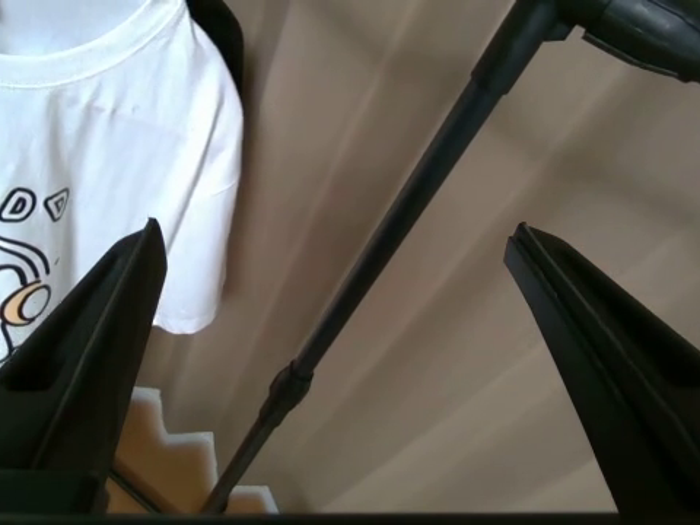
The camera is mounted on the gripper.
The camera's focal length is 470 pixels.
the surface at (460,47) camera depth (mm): 463
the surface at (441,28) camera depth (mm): 463
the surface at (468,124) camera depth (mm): 260
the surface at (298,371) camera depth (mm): 411
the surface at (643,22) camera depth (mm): 209
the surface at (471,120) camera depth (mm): 258
